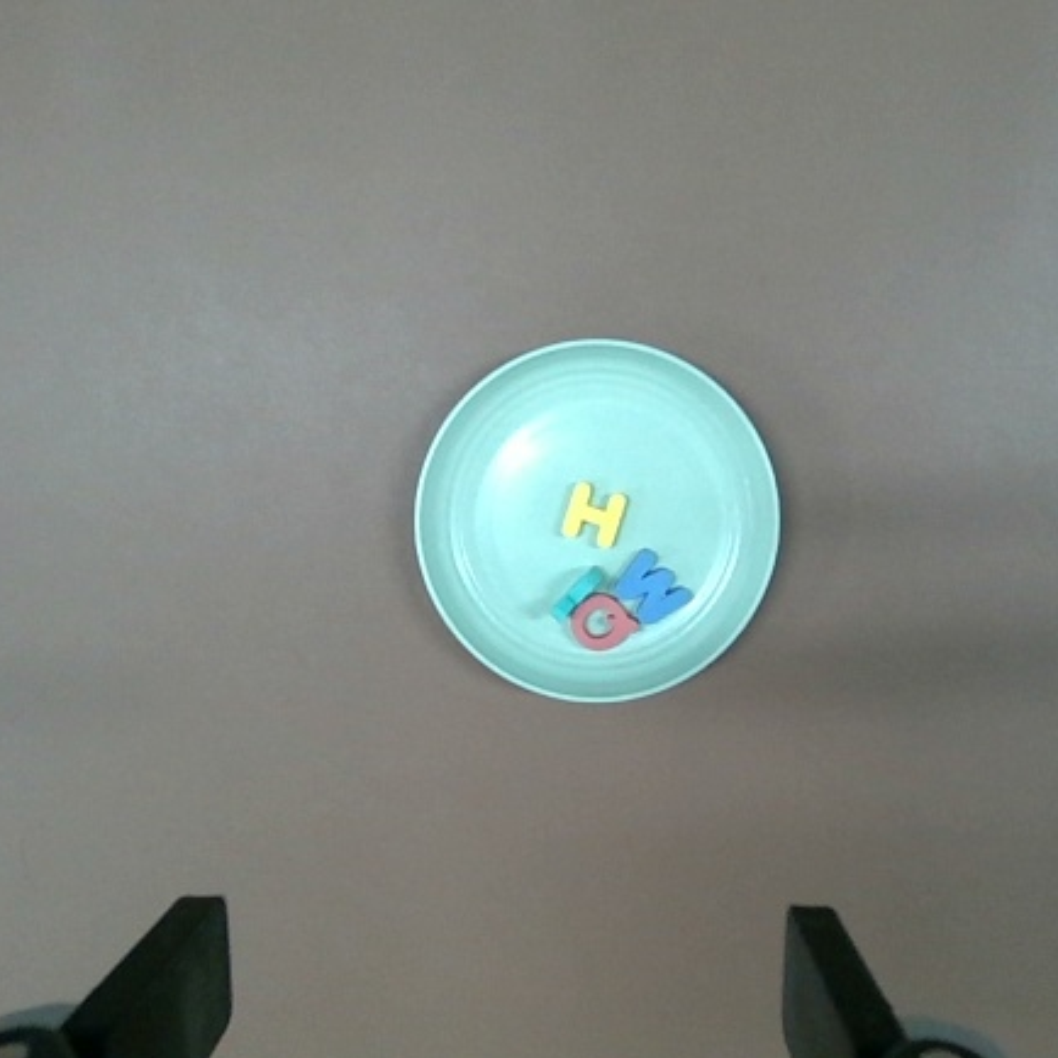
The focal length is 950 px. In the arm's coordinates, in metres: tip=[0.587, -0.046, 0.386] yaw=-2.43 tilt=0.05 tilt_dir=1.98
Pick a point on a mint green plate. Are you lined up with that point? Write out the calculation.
Mint green plate: pixel (622, 415)
Going straight down, the gripper lands at: (560, 614)
Gap right in the image ≈ 0.037 m
Gap up in the image ≈ 0.112 m
Image right, in the arm's axes = (cos(yaw), sin(yaw)) = (cos(-2.43), sin(-2.43)) = (-0.757, -0.653)
Image up, in the arm's axes = (-sin(yaw), cos(yaw)) = (0.653, -0.757)
Move = gap right × image right + gap up × image up = 0.037 × (-0.757, -0.653) + 0.112 × (0.653, -0.757) = (0.045, -0.109) m
Target = tip + move = (0.587, -0.046) + (0.045, -0.109) = (0.632, -0.155) m
Distance to move = √(0.045² + (-0.109)²) = 0.118 m
Lined up (within 0.02 m)? 0.118 ≥ 0.02, so no
